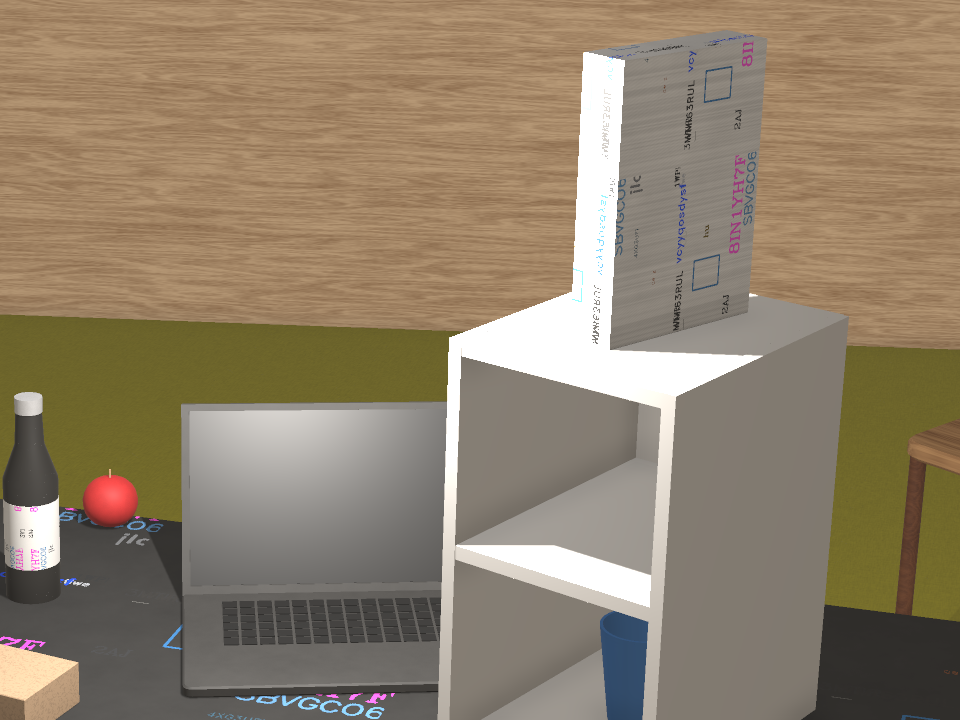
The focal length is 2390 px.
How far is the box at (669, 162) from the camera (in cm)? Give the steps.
Real size ≈ 27.5 cm
Edges: (661, 335), (675, 38)
Size in pixels = √((675 − 661)² + (335 − 38)²) = 297 px
Depth = focal length × real size ÷ size in pixels = 2390 × 27.5 ÷ 297 = 221.3 cm
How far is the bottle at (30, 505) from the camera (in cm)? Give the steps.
Real size ≈ 23.7 cm
Edges: (27, 392), (33, 603)
Size in pixels = √((33 − 27)² + (603 − 392)²) = 211 px
Depth = focal length × real size ÷ size in pixels = 2390 × 23.7 ÷ 211 = 268.5 cm
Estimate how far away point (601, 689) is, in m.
2.44
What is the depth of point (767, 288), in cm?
592.9
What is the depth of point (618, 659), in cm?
232.2
